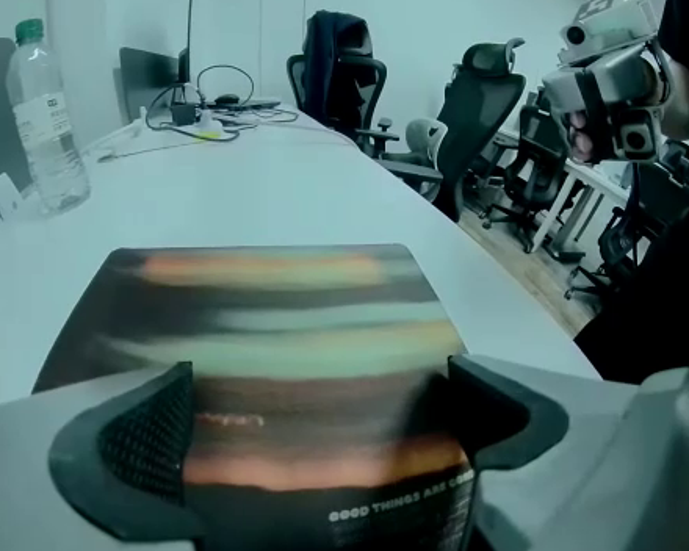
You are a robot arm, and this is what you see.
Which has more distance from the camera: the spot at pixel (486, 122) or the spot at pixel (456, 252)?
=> the spot at pixel (486, 122)
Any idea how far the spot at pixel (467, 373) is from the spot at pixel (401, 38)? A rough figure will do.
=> approx. 89 in
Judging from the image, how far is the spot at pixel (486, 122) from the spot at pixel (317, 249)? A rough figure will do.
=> approx. 35 in
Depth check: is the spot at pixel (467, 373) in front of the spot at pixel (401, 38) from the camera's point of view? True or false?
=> true
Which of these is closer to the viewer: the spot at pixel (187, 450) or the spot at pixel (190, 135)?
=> the spot at pixel (187, 450)
